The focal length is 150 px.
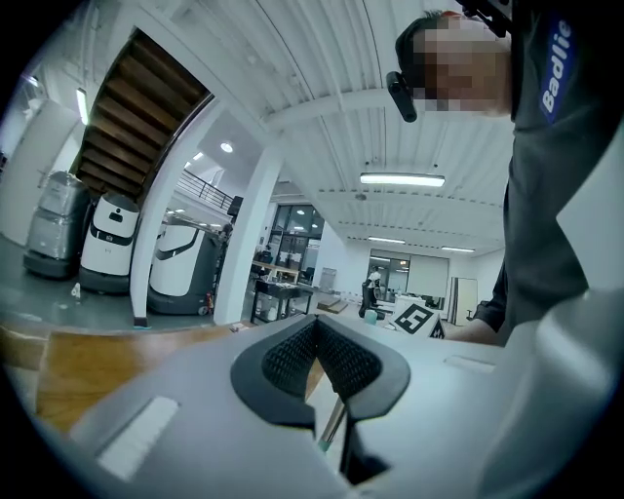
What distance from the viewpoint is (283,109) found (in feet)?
4.595

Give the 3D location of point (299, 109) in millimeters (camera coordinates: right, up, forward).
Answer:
(-156, 1478, 1281)

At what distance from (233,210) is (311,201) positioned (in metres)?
1.668

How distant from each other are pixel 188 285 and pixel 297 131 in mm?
2360

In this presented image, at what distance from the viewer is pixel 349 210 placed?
385.7 cm

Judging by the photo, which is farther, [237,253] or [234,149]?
[234,149]

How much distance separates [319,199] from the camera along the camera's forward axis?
128.56 inches

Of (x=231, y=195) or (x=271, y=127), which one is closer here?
(x=271, y=127)

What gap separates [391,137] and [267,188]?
169.7cm

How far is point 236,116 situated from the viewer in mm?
1276

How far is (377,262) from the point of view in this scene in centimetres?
521.6

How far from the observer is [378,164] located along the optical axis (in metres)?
1.997

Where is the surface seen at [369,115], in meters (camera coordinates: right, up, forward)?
(0.620, 1.443, 1.281)

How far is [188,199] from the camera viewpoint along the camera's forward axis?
5.107 meters

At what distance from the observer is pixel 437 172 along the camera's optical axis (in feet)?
5.629

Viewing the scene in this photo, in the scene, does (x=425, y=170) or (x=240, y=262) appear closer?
(x=240, y=262)

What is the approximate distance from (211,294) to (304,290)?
1.364 meters
